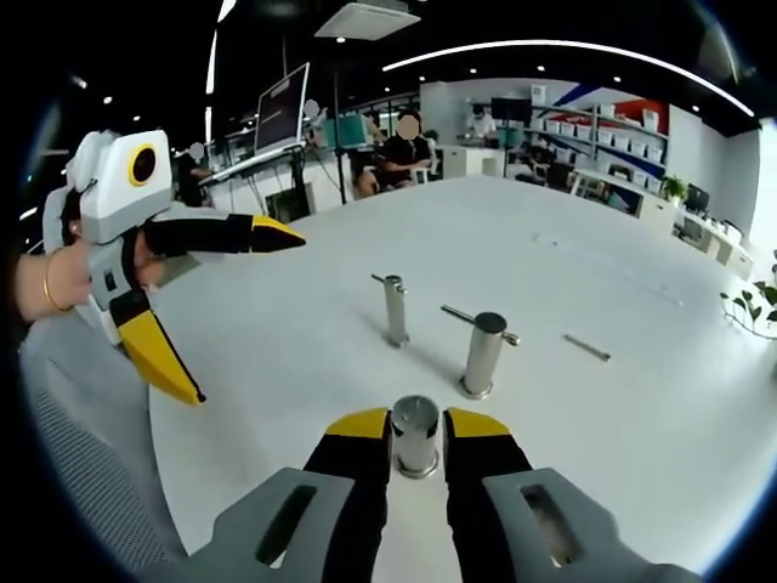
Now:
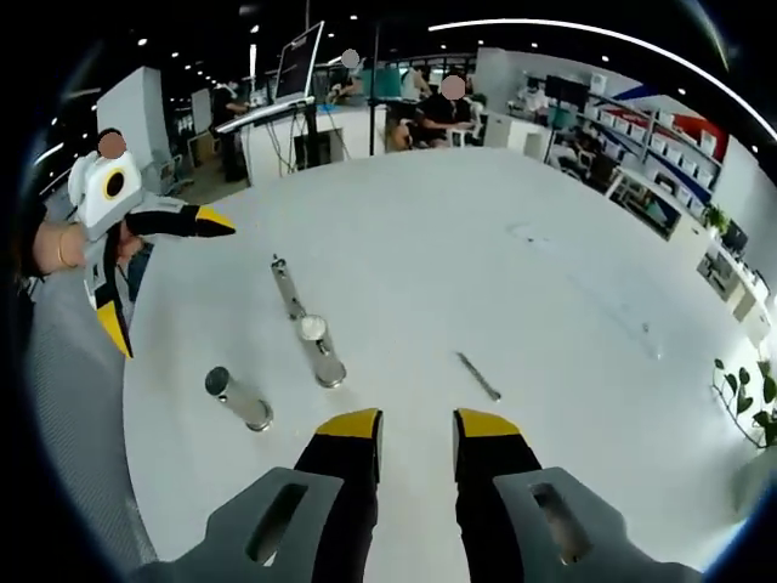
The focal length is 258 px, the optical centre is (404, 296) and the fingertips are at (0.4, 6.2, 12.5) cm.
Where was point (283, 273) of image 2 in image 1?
[398, 289]
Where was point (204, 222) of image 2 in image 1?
[263, 232]
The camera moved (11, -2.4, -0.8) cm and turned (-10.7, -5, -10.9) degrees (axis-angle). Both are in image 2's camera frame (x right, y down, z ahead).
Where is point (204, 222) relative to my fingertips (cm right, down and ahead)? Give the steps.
Match in image 1: (263, 232)
Lens distortion: too large to triangulate
Depth: about 17.1 cm
Right of the camera: about -17.8 cm
Down from the camera: about -6.5 cm
Offset = (right, down, depth) - fingertips = (-17.8, -6.5, 17.1) - (0.4, 6.2, 12.5) = (-18.2, -12.7, 4.6) cm
Is that point where the fingertips would close? no
